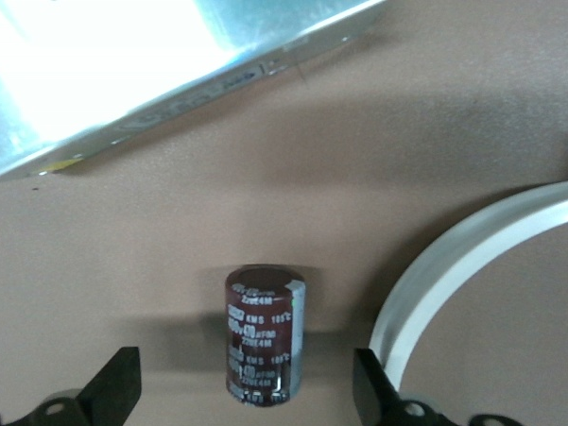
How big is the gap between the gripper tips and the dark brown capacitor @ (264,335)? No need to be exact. It's 4 cm.
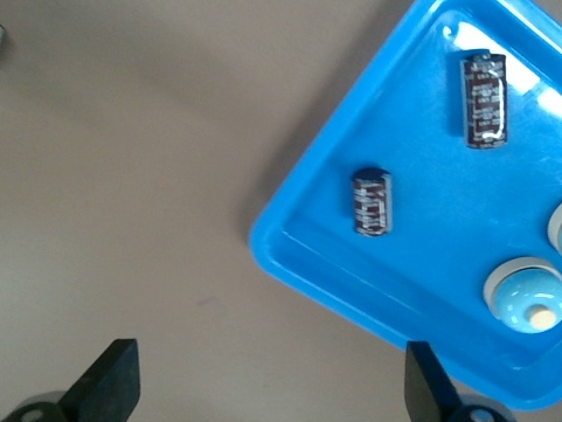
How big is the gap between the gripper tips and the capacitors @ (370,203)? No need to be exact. It's 19 cm.
